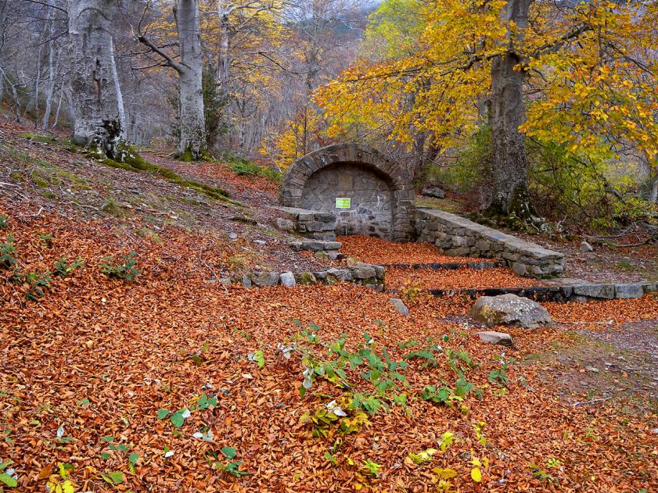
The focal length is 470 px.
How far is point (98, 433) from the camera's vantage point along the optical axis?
94.0 inches

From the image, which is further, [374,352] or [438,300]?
[438,300]

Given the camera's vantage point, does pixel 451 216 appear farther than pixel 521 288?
Yes

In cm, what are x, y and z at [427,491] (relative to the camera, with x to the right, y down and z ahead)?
(50, 125, 236)

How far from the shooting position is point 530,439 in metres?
2.87

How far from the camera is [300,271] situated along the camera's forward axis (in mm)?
6103

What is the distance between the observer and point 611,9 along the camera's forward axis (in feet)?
32.2

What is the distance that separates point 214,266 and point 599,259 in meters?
8.11

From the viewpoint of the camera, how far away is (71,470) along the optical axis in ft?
6.85

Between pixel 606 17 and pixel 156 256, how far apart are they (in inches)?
348

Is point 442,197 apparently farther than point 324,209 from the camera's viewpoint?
Yes

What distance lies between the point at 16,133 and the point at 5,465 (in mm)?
7112

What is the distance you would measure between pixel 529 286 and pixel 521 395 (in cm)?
449

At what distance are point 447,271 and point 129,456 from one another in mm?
7337

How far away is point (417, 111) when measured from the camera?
1211 centimetres

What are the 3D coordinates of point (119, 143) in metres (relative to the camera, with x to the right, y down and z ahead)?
(-3.64, -1.78, 8.10)

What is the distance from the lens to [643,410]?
128 inches

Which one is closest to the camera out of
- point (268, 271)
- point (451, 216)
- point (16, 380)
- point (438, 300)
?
point (16, 380)

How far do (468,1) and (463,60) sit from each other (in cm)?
158

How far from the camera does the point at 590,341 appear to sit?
5098 millimetres

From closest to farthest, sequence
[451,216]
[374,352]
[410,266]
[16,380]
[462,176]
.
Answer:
[16,380], [374,352], [410,266], [451,216], [462,176]

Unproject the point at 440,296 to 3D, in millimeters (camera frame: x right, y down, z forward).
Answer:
(1651, 753, 7069)

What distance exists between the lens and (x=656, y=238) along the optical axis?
11225 mm
